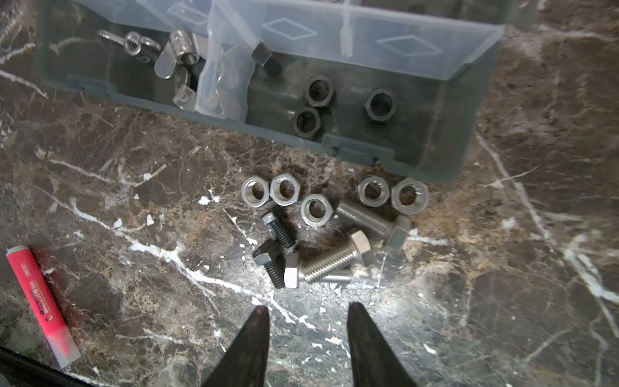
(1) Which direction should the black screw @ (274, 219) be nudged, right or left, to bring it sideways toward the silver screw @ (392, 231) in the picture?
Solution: right
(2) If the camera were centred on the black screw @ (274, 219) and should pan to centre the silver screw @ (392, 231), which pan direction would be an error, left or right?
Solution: left
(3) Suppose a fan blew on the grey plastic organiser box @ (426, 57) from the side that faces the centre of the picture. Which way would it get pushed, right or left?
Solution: right
